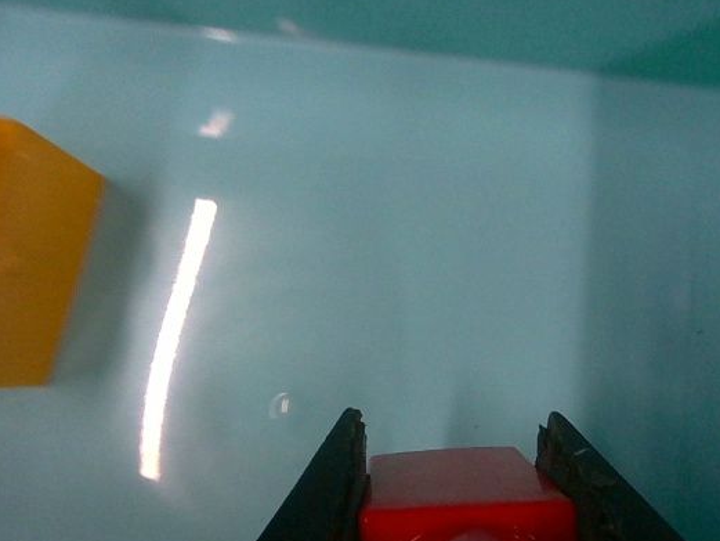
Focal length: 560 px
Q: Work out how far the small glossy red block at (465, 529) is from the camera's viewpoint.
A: about 7.0 cm
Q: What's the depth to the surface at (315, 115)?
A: about 17.4 cm
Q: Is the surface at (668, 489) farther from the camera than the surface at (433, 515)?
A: yes
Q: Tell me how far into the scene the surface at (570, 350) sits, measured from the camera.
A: about 15.3 cm
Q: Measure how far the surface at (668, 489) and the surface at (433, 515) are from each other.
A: about 10.7 cm
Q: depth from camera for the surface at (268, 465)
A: about 15.7 cm
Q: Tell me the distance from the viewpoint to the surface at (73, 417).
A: about 16.5 cm
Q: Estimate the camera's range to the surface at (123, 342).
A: about 16.8 cm
